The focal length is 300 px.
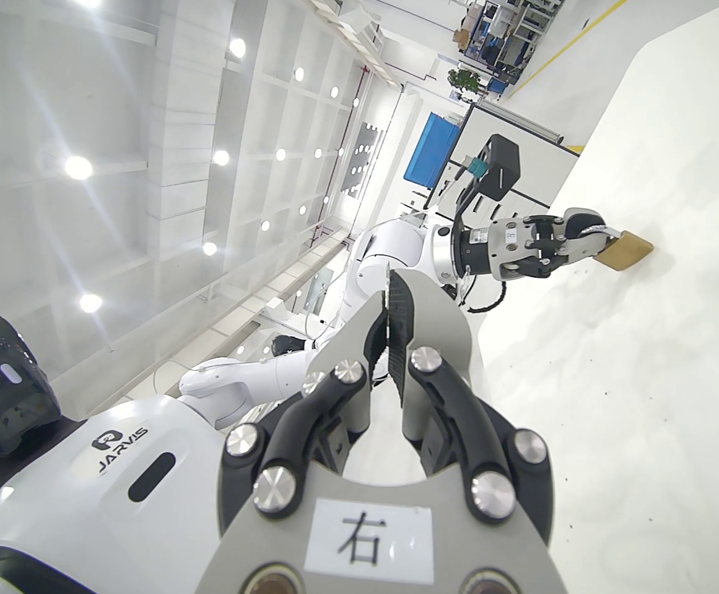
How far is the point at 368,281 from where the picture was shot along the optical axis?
398 millimetres

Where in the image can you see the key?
(386, 296)

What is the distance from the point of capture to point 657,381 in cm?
21.3

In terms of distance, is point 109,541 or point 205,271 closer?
point 109,541

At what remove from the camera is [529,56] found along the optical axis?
4746 mm

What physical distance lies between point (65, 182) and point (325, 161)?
14.364 feet

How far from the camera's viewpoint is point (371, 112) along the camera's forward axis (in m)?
5.928

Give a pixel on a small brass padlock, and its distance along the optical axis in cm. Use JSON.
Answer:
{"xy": [622, 250], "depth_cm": 28.1}

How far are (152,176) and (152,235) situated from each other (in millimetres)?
700

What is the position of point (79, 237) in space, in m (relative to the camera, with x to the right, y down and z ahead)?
(-2.720, -0.573, 2.770)

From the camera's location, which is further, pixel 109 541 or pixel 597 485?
pixel 109 541

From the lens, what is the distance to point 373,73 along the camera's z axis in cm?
578.3

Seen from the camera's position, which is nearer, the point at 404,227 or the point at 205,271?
the point at 404,227

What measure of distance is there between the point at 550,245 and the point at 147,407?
1.951 ft

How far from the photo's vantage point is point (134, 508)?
1.093ft

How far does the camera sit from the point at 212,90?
10.566 feet

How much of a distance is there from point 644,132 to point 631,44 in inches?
110.12

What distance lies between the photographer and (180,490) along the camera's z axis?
0.369 meters

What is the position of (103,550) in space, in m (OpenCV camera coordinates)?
(-0.284, 0.281, 0.302)
